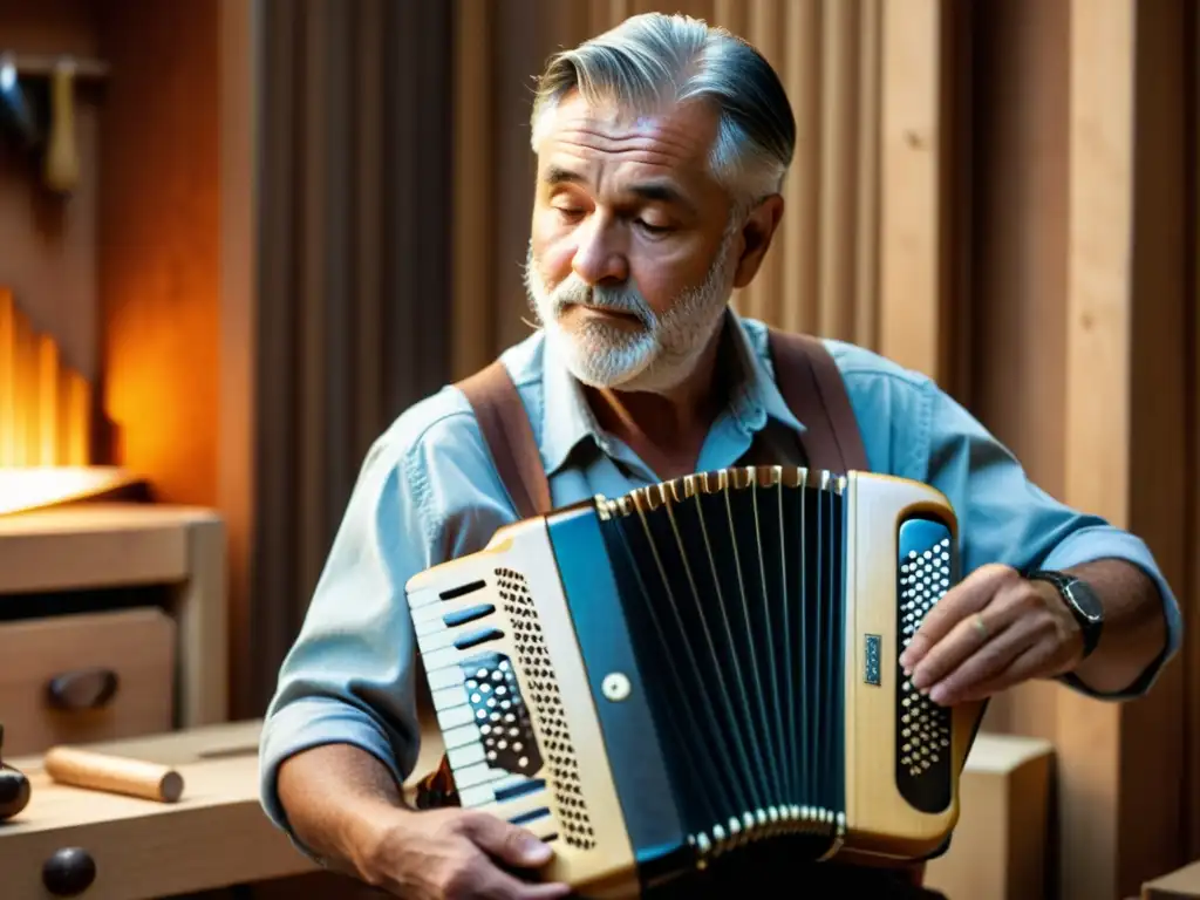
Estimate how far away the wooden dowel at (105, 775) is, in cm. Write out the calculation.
Opposite edges: (43, 761), (183, 787)
Real size ≈ 17.2 cm
Size in pixels = √((183 - 43)² + (787 - 761)²) = 142 px
Focal length ≈ 3240 px
Distance from the camera = focal length × real size / size in pixels = 3240 × 17.2 / 142 = 392.5 cm
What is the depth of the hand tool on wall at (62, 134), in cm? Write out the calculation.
Opposite edges: (63, 58), (62, 194)
Real size ≈ 21.8 cm
Size in pixels = √((63 - 62)² + (194 - 58)²) = 136 px
Distance from the camera = focal length × real size / size in pixels = 3240 × 21.8 / 136 = 519.4 cm
